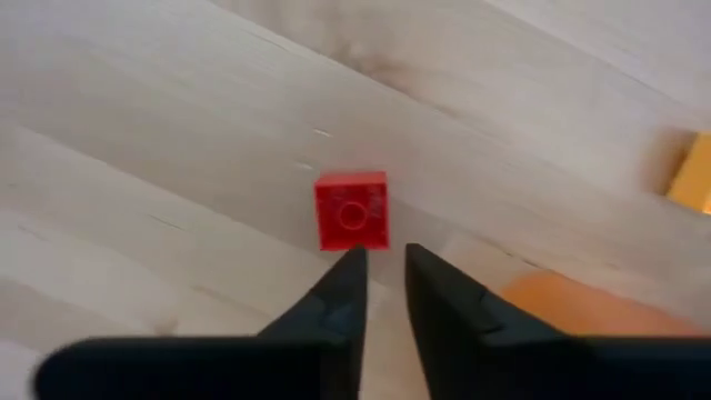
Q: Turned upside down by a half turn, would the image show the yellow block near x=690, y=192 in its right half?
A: No.
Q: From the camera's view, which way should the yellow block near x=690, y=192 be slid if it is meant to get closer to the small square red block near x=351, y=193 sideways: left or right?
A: Left.
